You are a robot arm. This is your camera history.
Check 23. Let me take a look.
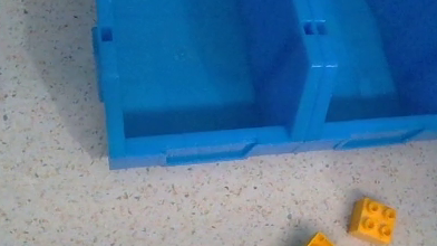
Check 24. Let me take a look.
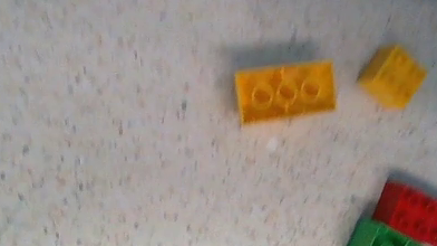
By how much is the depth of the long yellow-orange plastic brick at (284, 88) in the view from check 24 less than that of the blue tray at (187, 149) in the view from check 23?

6.1 centimetres

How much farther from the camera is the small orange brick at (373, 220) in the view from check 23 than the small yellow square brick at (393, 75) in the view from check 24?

8.8 centimetres

